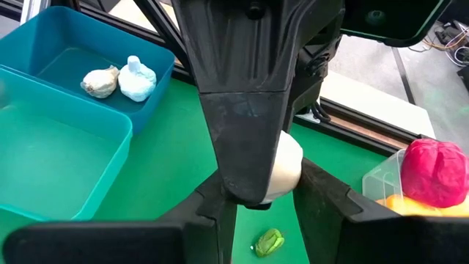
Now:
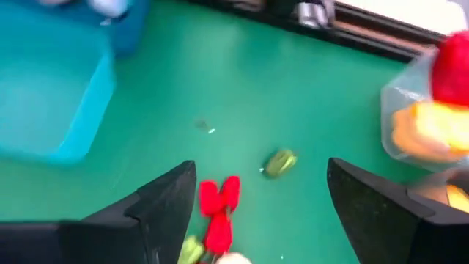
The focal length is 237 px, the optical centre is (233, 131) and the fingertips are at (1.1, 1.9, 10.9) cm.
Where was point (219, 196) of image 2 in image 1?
out of view
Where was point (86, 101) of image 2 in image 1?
[106, 173]
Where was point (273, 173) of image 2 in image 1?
[262, 252]
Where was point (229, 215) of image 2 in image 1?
out of view
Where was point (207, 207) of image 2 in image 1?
out of view
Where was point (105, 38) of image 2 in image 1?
[129, 120]
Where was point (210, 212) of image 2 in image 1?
out of view
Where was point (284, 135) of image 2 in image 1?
[274, 216]
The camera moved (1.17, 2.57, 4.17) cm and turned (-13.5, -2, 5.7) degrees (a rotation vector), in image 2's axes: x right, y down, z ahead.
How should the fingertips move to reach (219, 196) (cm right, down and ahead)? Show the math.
In image 1: out of view, so can't triangulate
Estimated depth ≈ 26.0 cm
Right of the camera = (x - centre x) · depth / focal length = (219 - 233) · 26.0 / 237 = -1.5 cm
Down from the camera = (y - centre y) · depth / focal length = (196 - 131) · 26.0 / 237 = 7.1 cm
Offset = (right, down, depth) - fingertips = (-1.5, 7.1, 26.0) - (1.1, 1.9, 10.9) = (-2.6, 5.2, 15.1) cm
Between the fingers? no
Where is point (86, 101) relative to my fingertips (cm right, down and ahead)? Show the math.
In image 1: (106, 173)
Lens distortion: small
With the camera's turn undone = (106, 173) rotated by (13.5, 2, -5.7) degrees = (121, 128)
Disparity in x = 121 - 86 = 35 px
Pixels from centre = 121 - 233 = -112 px
Depth = (focal length · move right - pixels from centre · move ahead) / disparity = (237 · 1.17 - (-112) · 4.17) / 35 = (277.29 - (-467.04)) / 35 = 744.33 / 35 = 21.3 cm
Right of the camera ≈ -13.4 cm
Down from the camera ≈ -2.7 cm
Offset = (right, down, depth) - fingertips = (-13.4, -2.7, 21.3) - (1.1, 1.9, 10.9) = (-14.5, -4.6, 10.4) cm
Between the fingers? no
